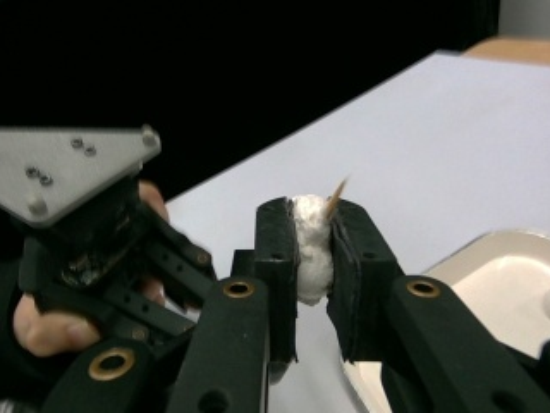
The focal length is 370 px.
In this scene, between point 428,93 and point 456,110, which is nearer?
point 456,110

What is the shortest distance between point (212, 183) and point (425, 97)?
296 millimetres

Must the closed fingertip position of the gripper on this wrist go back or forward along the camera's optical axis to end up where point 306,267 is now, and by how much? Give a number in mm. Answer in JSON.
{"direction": "back", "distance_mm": 22}

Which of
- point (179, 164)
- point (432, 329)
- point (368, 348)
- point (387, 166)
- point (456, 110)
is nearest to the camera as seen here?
point (432, 329)

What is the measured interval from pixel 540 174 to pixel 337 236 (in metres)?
0.28

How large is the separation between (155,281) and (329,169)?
266 millimetres

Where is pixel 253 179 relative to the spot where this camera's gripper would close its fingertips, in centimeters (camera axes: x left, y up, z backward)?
(3.6, 4.0, -35.6)

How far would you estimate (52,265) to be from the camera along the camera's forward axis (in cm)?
17.5

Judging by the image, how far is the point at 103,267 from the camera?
0.581 feet

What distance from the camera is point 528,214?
0.27 m

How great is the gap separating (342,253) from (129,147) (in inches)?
4.34

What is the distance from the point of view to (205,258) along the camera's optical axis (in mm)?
195

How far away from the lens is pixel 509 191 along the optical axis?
0.947ft

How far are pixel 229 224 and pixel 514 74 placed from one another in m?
0.36

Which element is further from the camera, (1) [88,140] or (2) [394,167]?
(2) [394,167]

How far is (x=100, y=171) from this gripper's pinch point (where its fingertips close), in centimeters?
8.9

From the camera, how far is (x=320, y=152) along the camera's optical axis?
18.01 inches

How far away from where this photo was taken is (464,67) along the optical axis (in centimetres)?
48.5

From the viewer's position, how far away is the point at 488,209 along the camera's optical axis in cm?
28.4

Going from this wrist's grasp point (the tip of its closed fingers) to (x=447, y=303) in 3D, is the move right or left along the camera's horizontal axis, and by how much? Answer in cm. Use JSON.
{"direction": "right", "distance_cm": 2.1}

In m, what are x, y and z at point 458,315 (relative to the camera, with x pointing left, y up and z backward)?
(-0.030, -0.018, -0.061)

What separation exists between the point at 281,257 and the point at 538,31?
1.68 metres

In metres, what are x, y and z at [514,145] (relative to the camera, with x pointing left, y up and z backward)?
(-0.212, 0.054, -0.328)

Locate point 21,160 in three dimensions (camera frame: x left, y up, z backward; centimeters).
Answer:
(10.0, 1.8, -14.7)

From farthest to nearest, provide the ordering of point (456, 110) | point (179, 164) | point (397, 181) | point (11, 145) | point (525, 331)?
point (179, 164), point (456, 110), point (397, 181), point (525, 331), point (11, 145)

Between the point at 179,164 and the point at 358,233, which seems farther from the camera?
the point at 179,164

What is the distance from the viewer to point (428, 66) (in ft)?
1.75
